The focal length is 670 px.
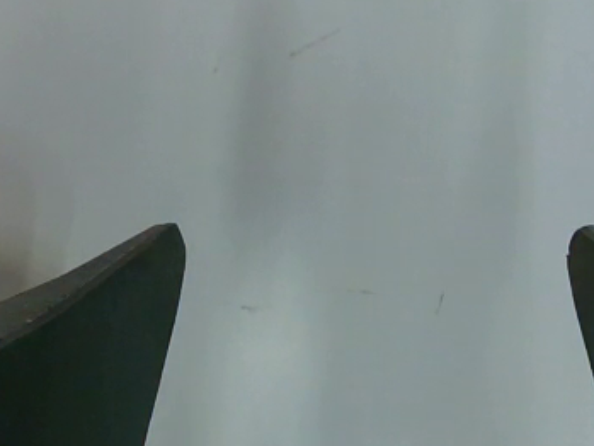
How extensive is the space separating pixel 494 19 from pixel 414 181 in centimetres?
10.4

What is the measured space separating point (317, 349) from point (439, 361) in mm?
67

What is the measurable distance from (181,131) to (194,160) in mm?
16

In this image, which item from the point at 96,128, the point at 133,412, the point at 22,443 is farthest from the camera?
the point at 96,128

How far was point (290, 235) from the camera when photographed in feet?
1.160

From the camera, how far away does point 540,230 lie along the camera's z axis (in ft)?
1.199

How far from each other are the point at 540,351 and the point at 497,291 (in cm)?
4.2

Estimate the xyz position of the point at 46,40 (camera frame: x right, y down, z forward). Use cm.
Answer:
(-12.4, -9.1, 34.0)

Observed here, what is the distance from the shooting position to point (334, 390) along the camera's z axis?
1.177 feet

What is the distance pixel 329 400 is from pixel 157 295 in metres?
0.238

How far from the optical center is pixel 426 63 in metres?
0.356

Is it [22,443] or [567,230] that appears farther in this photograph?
[567,230]

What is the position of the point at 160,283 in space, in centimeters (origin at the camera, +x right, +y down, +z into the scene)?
(-2.7, 1.2, 14.1)

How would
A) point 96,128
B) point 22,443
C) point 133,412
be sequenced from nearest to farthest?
1. point 22,443
2. point 133,412
3. point 96,128

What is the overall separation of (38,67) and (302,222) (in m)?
0.152

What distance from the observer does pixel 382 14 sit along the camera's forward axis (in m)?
0.353

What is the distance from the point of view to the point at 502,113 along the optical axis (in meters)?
0.361

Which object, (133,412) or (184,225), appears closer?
(133,412)

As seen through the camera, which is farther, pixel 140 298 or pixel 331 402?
pixel 331 402

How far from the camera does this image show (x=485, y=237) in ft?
1.190

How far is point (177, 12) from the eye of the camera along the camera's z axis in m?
0.345

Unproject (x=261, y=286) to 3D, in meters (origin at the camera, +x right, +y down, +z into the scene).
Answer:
(-0.018, 0.032, 0.354)

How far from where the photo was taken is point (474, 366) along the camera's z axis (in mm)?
364
